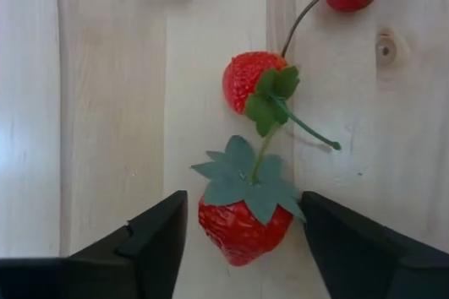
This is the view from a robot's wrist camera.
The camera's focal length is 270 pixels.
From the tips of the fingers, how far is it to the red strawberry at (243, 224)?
Looks like 24 mm.
